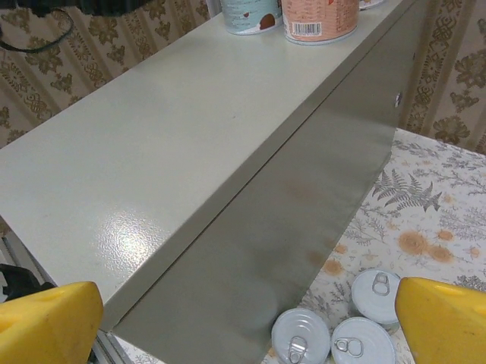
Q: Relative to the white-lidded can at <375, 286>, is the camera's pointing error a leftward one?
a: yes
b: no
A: a: yes
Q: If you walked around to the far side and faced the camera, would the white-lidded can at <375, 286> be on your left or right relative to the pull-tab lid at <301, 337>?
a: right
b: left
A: b: left
